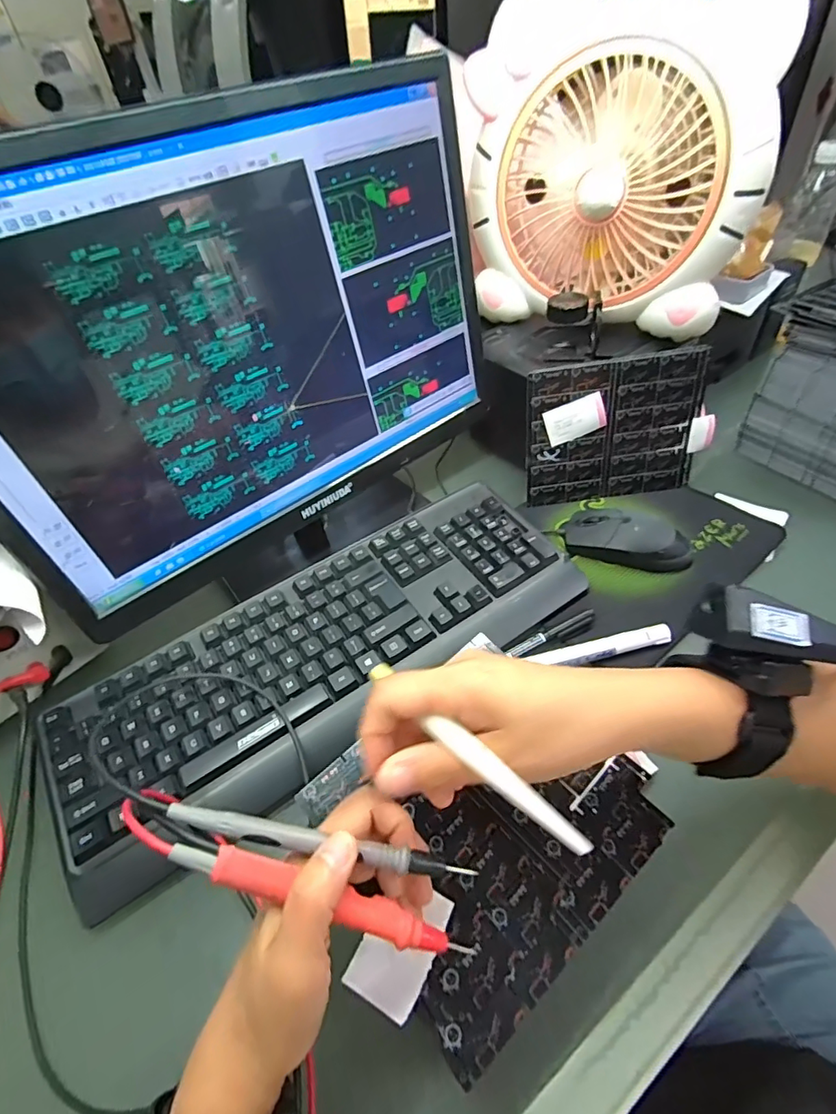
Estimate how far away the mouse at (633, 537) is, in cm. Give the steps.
Endpoints: (558, 530), (693, 558)
Physical size ≈ 13.2 cm
Size in the image = √((693 - 558)² + (558 - 530)²) = 138 px
Focal length ≈ 500 px
Depth = focal length × physical size / size in the image = 500 × 13.2 / 138 = 47.8 cm
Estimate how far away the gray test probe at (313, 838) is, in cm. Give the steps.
Endpoints: (164, 812), (477, 874)
Physical size ≈ 14.8 cm
Size in the image = √((477 - 164)² + (874 - 812)²) = 319 px
Depth = focal length × physical size / size in the image = 500 × 14.8 / 319 = 23.2 cm
